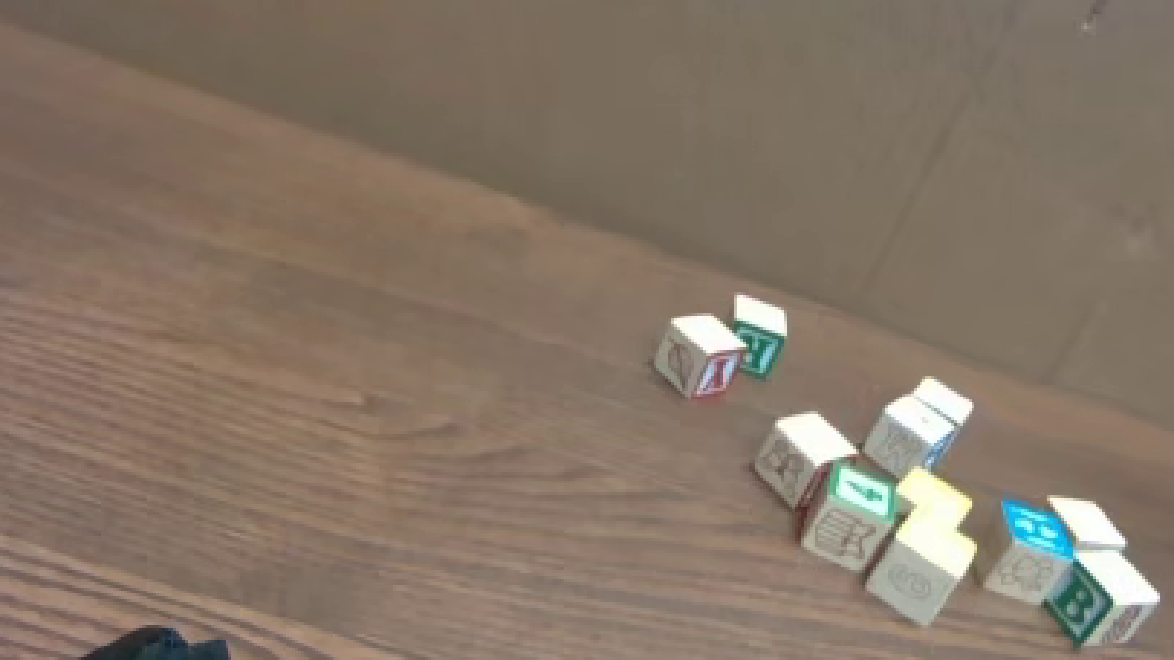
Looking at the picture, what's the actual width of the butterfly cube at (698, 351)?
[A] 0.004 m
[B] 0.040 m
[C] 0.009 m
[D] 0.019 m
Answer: B
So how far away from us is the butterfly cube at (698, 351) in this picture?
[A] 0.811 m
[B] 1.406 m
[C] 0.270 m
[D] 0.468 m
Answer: D
